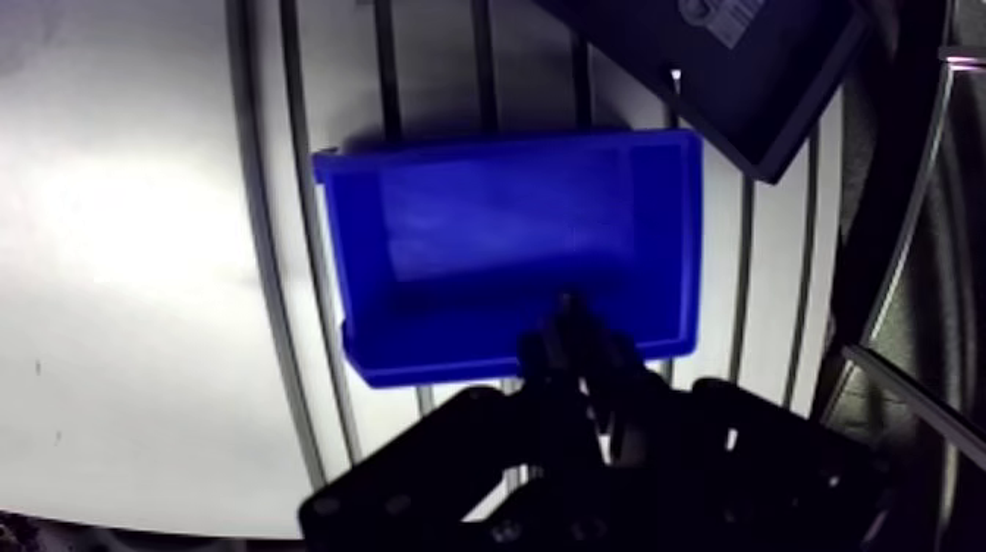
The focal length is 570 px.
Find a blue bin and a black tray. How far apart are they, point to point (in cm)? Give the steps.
Blue bin: at (499, 235), depth ≈ 30.1 cm
Black tray: at (732, 75), depth ≈ 27.2 cm
Difference in the image plane ≈ 15.7 cm
Depth difference = 30.1 − 27.2 = 2.9 cm
Straight-line distance = √(difference in the image plane² + depth difference²) = √(15.7² + 2.9²) = 16.0 cm
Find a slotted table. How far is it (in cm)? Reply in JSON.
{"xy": [131, 220], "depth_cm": 27.6}
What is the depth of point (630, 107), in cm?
28.4
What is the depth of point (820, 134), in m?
0.291
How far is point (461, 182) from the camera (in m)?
0.291
